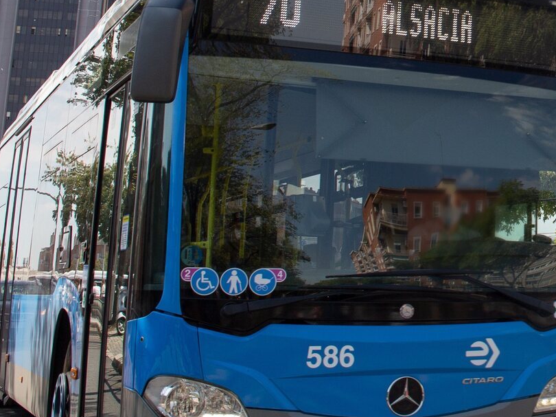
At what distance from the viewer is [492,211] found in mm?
5375

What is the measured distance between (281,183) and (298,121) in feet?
1.14

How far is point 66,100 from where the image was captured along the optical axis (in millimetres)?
7910

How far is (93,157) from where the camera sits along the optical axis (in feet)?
21.7

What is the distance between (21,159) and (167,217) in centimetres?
529

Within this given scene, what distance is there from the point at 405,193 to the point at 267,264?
81cm

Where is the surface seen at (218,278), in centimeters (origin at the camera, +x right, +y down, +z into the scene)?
(-28, 33, 498)

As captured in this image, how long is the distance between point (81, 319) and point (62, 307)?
0.66m

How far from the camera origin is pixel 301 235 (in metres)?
5.08

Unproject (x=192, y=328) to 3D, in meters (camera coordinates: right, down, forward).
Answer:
(-0.40, 0.56, 4.95)

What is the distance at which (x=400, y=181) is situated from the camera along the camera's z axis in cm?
527

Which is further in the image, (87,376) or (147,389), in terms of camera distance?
(87,376)

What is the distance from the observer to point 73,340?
665 centimetres

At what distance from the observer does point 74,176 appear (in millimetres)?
7197

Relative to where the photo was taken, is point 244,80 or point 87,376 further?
point 87,376

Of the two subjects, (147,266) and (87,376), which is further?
(87,376)

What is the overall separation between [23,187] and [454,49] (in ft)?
17.0

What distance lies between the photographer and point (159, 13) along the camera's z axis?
16.3 feet

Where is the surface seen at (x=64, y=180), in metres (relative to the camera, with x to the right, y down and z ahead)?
(-1.50, -0.20, 7.55)

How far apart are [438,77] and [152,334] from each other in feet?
6.57

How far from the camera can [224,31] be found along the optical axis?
17.4 ft
